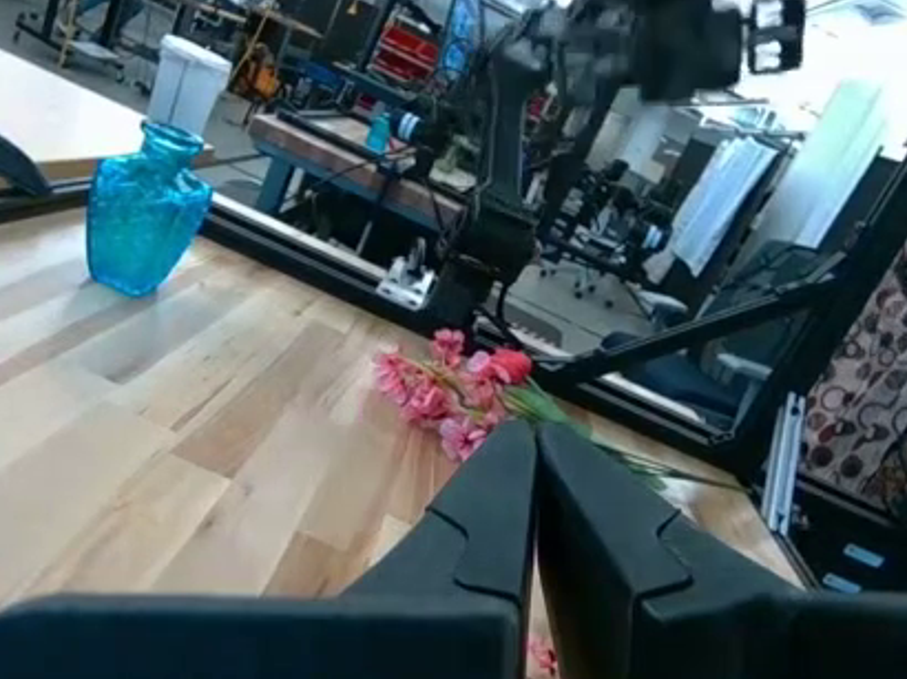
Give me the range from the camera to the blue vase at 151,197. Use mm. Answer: 525 mm
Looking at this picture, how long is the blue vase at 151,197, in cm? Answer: 13.1 cm
